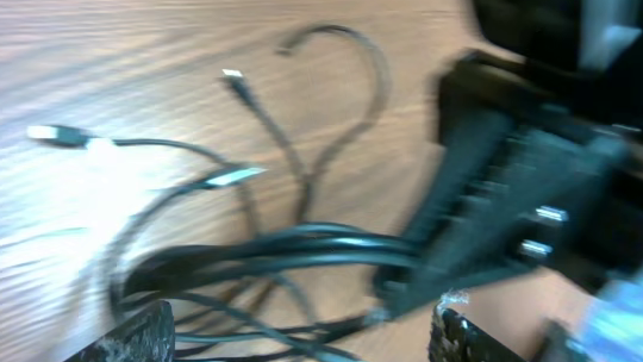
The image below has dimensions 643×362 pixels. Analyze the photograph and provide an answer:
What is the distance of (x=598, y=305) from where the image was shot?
918mm

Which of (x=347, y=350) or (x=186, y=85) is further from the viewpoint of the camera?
(x=347, y=350)

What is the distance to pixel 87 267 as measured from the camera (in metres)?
0.245

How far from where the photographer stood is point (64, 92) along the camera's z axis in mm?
264

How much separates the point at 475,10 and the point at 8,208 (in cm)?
27.2

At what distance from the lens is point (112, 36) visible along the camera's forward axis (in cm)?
29.5

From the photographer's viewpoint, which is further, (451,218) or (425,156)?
(425,156)

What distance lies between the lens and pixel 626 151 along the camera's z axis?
0.130 metres

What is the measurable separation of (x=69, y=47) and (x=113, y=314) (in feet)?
0.633

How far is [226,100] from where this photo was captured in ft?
1.122

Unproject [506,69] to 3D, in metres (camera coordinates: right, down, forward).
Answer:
(0.074, -0.044, 0.157)

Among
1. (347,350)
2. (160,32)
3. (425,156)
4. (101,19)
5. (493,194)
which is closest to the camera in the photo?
(493,194)

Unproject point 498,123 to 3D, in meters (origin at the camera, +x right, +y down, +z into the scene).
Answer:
(0.063, -0.021, 0.140)

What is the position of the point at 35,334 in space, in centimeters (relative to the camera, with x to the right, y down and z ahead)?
(-17.1, 9.1, 22.0)

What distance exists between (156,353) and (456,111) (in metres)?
0.132

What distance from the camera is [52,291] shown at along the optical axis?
0.757 feet

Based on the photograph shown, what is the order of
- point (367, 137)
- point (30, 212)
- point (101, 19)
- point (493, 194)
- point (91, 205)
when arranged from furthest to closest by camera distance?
point (367, 137) > point (101, 19) > point (91, 205) > point (30, 212) > point (493, 194)

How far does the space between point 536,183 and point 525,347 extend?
0.497 m

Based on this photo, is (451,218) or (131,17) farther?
(131,17)

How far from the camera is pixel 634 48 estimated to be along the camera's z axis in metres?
0.107

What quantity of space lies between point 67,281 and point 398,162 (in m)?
0.347

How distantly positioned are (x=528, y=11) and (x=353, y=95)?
0.332 m

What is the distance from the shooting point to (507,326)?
0.507m
